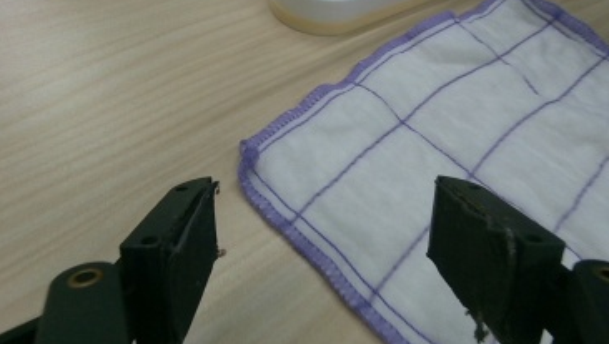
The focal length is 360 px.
Query: Tell me which of point (x=29, y=190) and point (x=460, y=39) is more distant from the lens.
Result: Point (x=460, y=39)
Query: Tell me whether point (x=185, y=5) is closer to the camera than point (x=84, y=157).
Result: No
Query: Estimate, in the real 3D scene, the distance from point (x=509, y=44) to point (x=408, y=196). Measure in cm.
Result: 16.0 cm
Query: Estimate the distance from the camera to point (x=408, y=196). Measure in cm.
Result: 17.2 cm
